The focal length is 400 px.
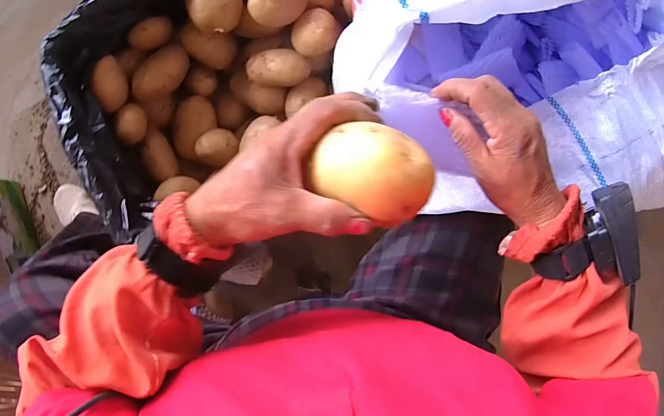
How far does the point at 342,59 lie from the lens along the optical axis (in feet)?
1.06

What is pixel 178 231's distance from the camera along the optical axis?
0.748 ft

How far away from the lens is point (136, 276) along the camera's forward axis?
0.747 feet

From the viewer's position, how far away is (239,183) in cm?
23.4

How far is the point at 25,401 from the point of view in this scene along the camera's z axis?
0.19m

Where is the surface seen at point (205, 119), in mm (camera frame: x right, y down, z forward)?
(-201, -147, 615)

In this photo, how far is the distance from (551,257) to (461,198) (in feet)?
0.51

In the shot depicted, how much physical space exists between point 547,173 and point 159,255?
0.27m

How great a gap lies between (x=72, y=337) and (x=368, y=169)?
0.22 metres

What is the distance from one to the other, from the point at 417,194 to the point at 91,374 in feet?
0.77

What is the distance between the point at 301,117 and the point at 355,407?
173 millimetres

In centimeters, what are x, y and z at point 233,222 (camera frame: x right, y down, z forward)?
(-5.9, 0.8, 23.3)

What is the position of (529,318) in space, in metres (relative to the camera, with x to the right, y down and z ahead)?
(0.159, 0.081, 0.278)

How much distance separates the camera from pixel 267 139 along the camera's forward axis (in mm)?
238

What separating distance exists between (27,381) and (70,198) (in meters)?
0.59

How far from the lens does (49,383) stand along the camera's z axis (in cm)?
20.0

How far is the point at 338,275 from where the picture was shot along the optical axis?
71.6 centimetres

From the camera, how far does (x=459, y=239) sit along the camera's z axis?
426 mm
